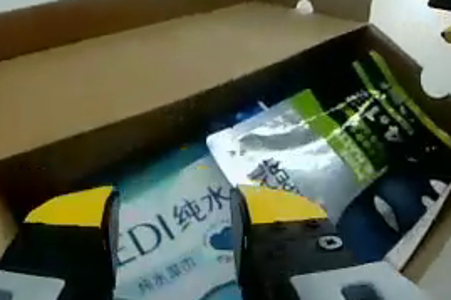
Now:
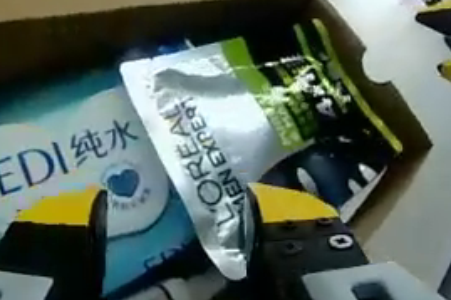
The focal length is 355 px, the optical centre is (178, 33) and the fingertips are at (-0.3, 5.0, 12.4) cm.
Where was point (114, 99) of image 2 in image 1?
[204, 168]
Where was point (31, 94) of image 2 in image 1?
[130, 175]
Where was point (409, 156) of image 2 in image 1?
out of view
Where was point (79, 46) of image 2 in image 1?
[165, 128]
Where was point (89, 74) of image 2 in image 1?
[178, 149]
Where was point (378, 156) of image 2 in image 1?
[446, 168]
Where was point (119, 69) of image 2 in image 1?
[205, 141]
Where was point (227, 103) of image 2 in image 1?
[304, 153]
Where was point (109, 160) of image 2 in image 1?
[209, 221]
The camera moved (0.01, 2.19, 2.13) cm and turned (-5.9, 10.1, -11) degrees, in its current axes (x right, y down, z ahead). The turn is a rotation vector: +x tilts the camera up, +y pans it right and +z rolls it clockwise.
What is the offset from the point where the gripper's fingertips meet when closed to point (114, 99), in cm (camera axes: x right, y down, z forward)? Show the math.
Match in image 1: (204, 168)
Lens distortion: too large to triangulate
Depth ≈ 17.8 cm
Right of the camera = (x - centre x) * depth / focal length = (114 - 178) * 17.8 / 355 = -3.2 cm
Down from the camera = (y - centre y) * depth / focal length = (99 - 33) * 17.8 / 355 = 3.3 cm
From the fingertips = (right, down, depth) - fingertips = (-3.2, 3.3, 17.8) - (-0.3, 5.0, 12.4) = (-2.9, -1.7, 5.4) cm
Would closing now pinch that exact spot? no
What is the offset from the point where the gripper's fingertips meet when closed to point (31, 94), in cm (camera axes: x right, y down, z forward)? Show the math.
Match in image 1: (130, 175)
Lens distortion: too large to triangulate
Depth ≈ 16.7 cm
Right of the camera ≈ -7.5 cm
Down from the camera ≈ 3.1 cm
From the fingertips = (right, down, depth) - fingertips = (-7.5, 3.1, 16.7) - (-0.3, 5.0, 12.4) = (-7.2, -1.9, 4.3) cm
Would closing now pinch that exact spot? no
